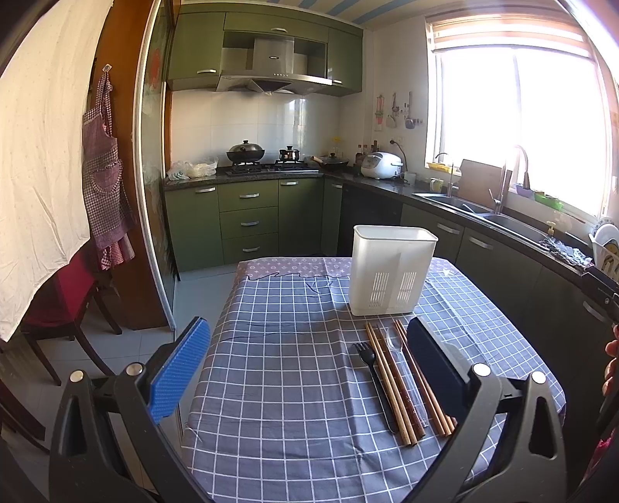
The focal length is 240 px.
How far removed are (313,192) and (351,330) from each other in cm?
166.1

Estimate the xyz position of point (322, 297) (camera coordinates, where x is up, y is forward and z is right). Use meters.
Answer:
(-0.089, 0.479, 0.030)

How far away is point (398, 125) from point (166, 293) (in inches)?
84.63

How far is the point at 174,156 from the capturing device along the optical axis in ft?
5.781

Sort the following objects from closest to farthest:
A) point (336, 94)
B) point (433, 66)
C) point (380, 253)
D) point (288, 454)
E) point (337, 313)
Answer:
point (288, 454)
point (380, 253)
point (337, 313)
point (433, 66)
point (336, 94)

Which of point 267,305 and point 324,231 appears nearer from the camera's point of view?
point 267,305

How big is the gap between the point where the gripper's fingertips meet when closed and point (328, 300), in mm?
348

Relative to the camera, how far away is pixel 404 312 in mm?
428

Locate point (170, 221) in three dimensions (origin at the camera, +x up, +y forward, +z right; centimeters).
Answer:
(23.2, 152.8, -100.6)

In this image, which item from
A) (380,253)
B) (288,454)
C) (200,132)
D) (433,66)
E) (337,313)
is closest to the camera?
(288,454)

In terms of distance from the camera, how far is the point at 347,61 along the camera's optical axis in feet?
5.479

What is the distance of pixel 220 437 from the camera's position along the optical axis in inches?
7.98

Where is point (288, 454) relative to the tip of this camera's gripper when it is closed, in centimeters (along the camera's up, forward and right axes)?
(-18.6, 6.3, -2.1)

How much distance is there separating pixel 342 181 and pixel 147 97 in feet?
4.731

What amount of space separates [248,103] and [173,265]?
1.586 m

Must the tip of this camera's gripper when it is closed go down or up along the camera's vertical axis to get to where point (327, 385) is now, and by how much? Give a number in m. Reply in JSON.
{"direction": "down", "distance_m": 0.145}

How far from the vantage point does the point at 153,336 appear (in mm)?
1181

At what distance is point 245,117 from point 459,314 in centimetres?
222.4

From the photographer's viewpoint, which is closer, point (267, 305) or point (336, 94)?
point (267, 305)

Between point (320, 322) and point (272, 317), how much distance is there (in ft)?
0.279

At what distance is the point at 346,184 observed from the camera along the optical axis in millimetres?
1633

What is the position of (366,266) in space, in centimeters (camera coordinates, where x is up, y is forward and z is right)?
(-2.0, 37.5, 9.4)

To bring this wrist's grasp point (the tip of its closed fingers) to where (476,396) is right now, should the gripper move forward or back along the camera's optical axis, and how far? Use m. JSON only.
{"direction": "back", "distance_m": 0.080}

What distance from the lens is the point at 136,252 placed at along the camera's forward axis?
3.337 feet

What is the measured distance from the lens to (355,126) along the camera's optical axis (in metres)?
2.089

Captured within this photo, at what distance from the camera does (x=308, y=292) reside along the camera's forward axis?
0.495m

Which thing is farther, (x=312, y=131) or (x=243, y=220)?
(x=312, y=131)
